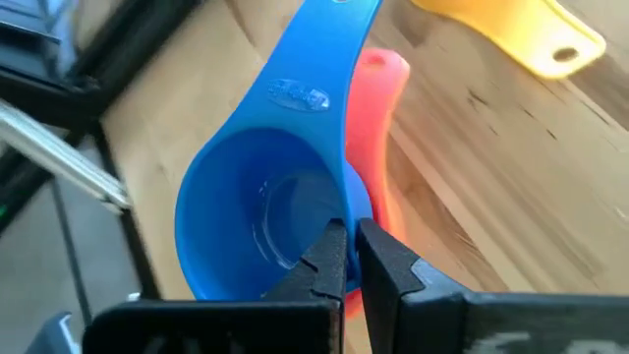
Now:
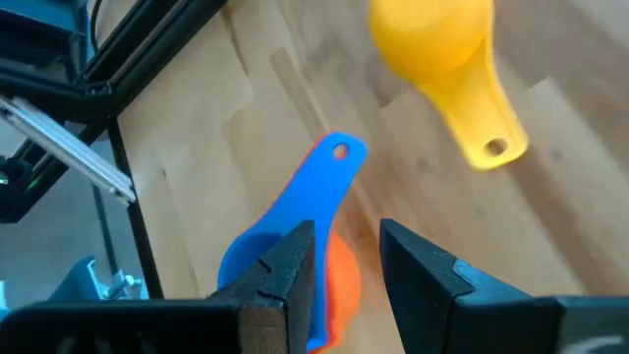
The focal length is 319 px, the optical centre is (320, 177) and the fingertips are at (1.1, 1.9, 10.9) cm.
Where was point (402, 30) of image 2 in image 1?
out of view
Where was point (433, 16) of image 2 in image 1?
out of view
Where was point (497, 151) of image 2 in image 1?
[567, 59]
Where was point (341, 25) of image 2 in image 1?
out of view
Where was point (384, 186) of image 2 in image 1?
[433, 130]
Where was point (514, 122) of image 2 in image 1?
[582, 22]
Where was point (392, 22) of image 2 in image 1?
out of view
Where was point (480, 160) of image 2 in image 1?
[550, 68]
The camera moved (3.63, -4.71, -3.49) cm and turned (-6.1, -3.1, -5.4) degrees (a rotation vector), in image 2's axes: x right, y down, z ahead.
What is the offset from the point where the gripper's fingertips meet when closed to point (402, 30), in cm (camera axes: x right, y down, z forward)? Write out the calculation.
Same point in image 1: out of view, so can't triangulate
Depth by eye ≈ 17.8 cm
Right of the camera = (x - centre x) × depth / focal length = (402 - 320) × 17.8 / 319 = 4.6 cm
Down from the camera = (y - centre y) × depth / focal length = (30 - 177) × 17.8 / 319 = -8.2 cm
From the fingertips = (right, down, depth) - fingertips = (4.6, -8.2, 17.8) - (1.1, 1.9, 10.9) = (3.5, -10.1, 6.9) cm
Would the fingertips close on that exact spot? no
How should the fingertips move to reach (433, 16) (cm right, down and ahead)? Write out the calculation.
Same point in image 1: out of view, so can't triangulate
Depth by eye ≈ 17.0 cm
Right of the camera = (x - centre x) × depth / focal length = (433 - 320) × 17.0 / 319 = 6.0 cm
Down from the camera = (y - centre y) × depth / focal length = (16 - 177) × 17.0 / 319 = -8.6 cm
From the fingertips = (right, down, depth) - fingertips = (6.0, -8.6, 17.0) - (1.1, 1.9, 10.9) = (4.9, -10.5, 6.1) cm
Would the fingertips close on that exact spot? no
